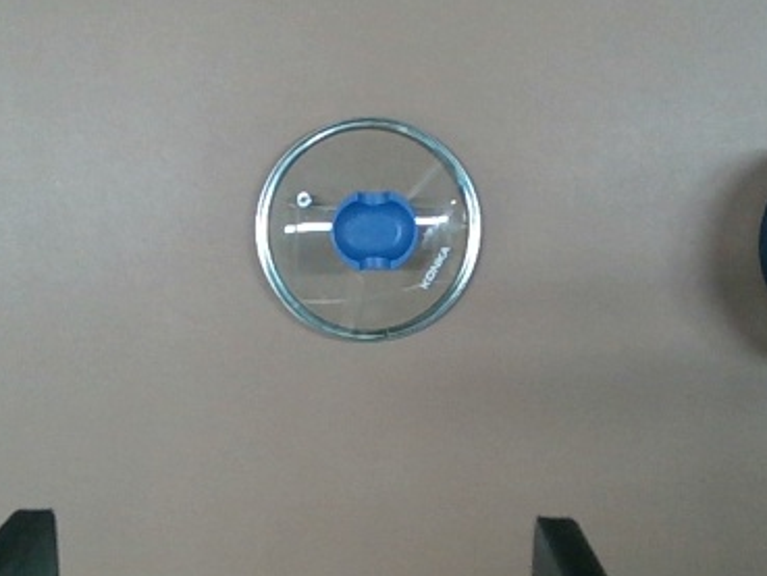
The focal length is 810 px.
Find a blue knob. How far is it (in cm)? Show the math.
Location: (375, 233)
Endpoints: (333, 230), (416, 230)
Apparent size = 416 − 333 = 83 px
Real size ≈ 5.9 cm
Depth = focal length × real size ÷ apparent size = 810 × 5.9 ÷ 83 = 57.6 cm
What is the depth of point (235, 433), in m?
0.627
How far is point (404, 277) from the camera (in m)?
0.629
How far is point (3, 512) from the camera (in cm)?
62.2
